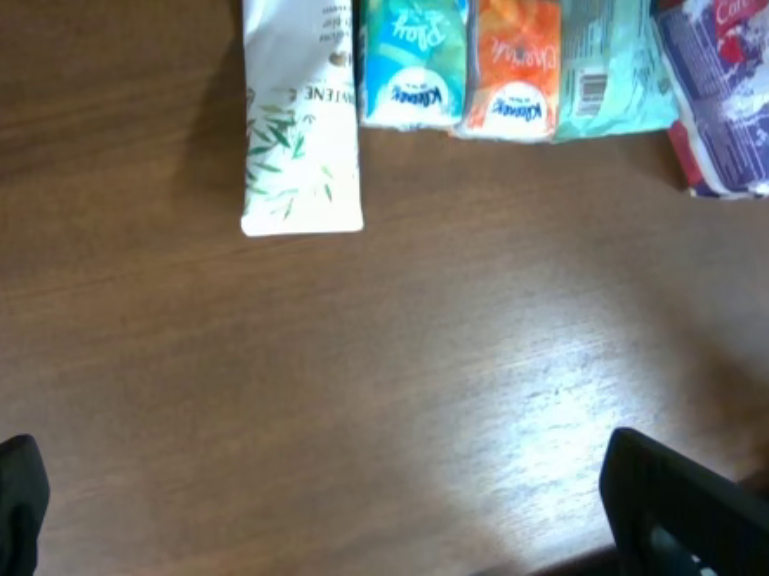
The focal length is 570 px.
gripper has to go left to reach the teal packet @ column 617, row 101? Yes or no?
no
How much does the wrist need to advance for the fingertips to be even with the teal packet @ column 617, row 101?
around 0.245 m
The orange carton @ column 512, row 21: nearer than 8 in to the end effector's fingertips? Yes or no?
no
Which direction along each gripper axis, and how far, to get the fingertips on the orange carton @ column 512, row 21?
right: 0.097 m, up: 0.058 m, forward: 0.250 m
